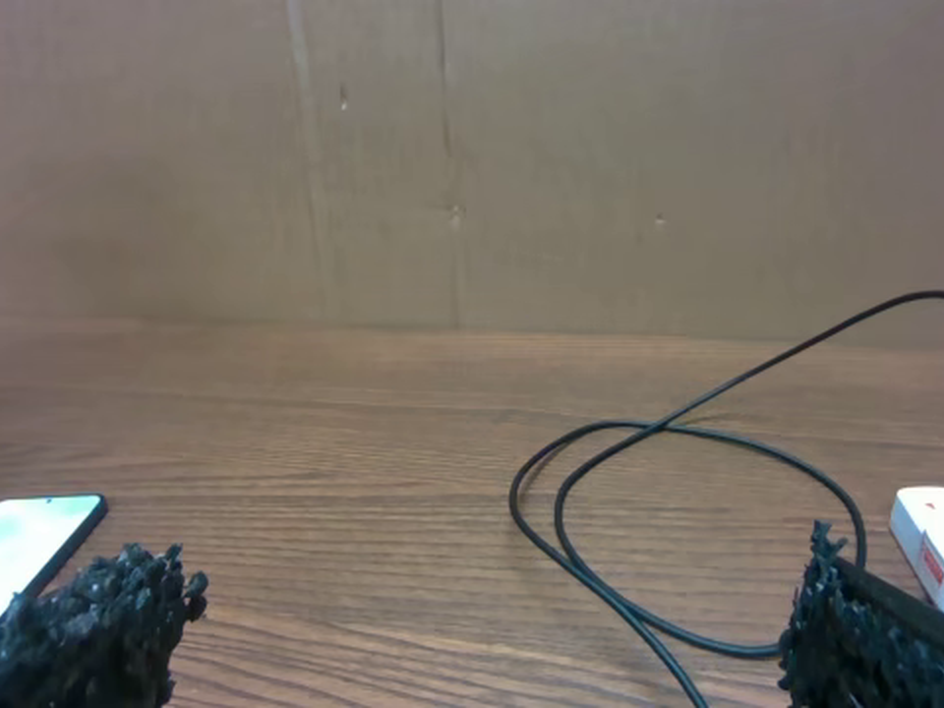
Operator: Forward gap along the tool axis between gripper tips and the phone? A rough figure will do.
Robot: 216 millimeters
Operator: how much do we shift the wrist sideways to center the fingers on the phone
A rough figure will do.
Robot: left by 285 millimeters
